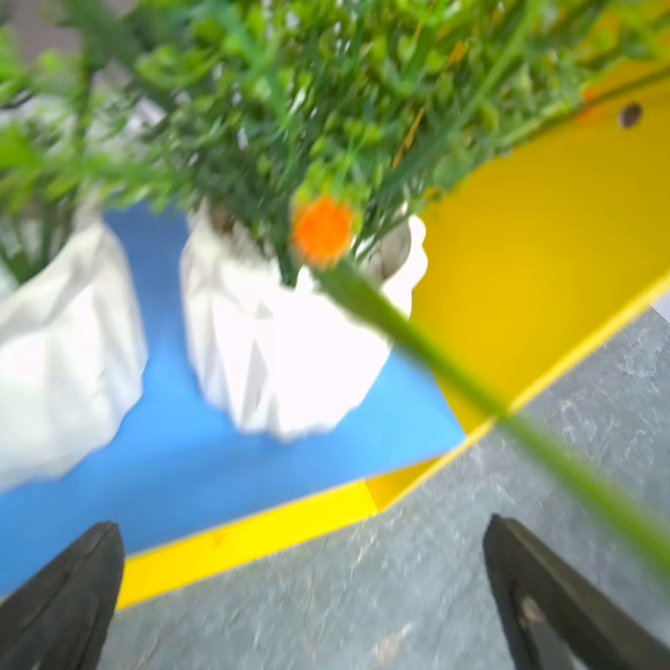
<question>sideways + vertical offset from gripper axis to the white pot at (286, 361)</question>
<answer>3 mm left and 20 mm up</answer>
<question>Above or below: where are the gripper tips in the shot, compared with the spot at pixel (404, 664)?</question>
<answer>above</answer>
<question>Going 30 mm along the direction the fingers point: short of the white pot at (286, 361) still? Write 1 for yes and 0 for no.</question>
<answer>1</answer>
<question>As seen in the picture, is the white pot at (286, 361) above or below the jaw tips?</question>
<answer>above</answer>
